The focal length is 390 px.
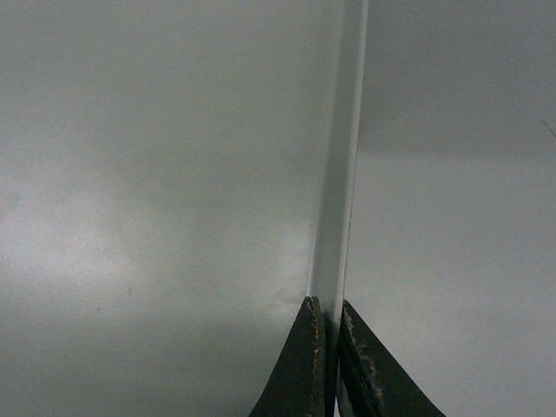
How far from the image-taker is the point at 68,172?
128 millimetres

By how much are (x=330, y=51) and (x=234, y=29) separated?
0.118 ft

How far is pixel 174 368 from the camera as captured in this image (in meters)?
0.10

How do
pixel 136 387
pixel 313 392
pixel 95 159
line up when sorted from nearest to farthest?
1. pixel 313 392
2. pixel 136 387
3. pixel 95 159

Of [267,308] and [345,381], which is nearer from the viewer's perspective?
[345,381]

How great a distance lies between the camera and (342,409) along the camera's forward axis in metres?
0.08

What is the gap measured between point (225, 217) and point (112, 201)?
3.7 centimetres

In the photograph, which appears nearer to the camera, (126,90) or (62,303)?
(62,303)

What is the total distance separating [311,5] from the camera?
14.1 cm

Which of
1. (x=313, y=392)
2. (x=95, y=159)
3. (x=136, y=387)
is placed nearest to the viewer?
(x=313, y=392)

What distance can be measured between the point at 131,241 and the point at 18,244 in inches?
1.45

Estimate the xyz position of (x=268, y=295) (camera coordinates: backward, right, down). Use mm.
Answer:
(-108, -3, 25)

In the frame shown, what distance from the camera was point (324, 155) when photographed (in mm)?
121

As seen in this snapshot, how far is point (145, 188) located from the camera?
0.405 ft

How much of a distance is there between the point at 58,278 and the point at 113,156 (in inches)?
1.64

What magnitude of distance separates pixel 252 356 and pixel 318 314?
0.03 metres

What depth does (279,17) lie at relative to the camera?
141 millimetres

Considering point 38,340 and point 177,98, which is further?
point 177,98

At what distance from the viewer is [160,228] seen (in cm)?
11.9

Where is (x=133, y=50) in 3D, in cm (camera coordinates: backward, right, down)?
(-14.3, -5.3, -5.8)

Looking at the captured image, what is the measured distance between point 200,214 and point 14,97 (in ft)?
0.28

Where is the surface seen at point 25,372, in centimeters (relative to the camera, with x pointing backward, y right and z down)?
(-10.9, -7.2, 4.7)

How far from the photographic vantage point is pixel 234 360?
104 millimetres
